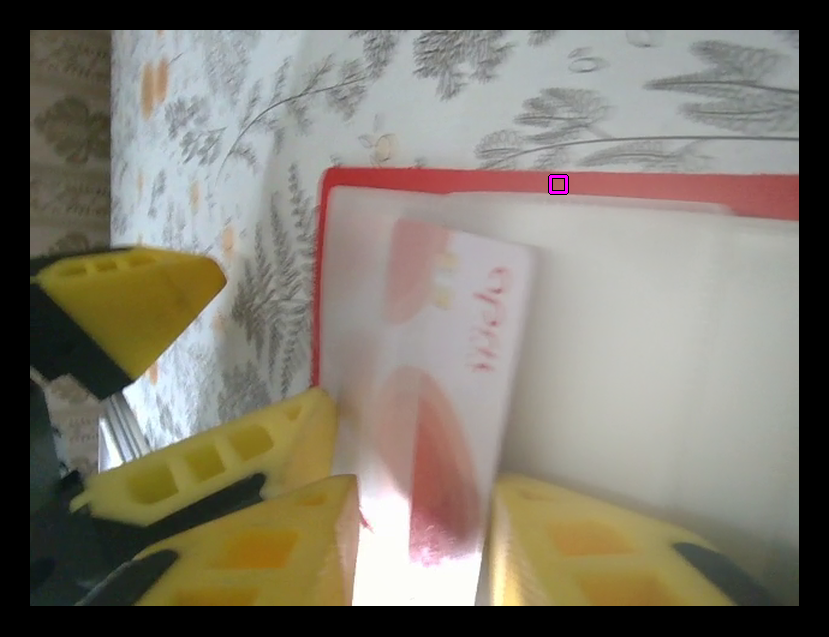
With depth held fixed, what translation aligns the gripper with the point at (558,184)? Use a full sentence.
Pointing the fingers straight at the point at (558,184) calls for a shift of 0.026 metres to the right and 0.057 metres up.

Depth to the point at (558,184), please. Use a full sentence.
From the look of it, the point at (558,184) is 0.089 metres from the camera.

